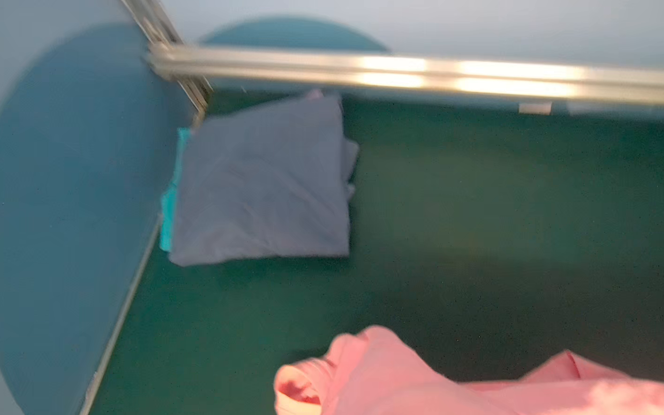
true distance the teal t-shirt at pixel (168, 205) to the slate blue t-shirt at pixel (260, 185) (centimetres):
14
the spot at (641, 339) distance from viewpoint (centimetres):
33
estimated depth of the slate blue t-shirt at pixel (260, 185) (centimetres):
44
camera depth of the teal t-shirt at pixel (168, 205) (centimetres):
47
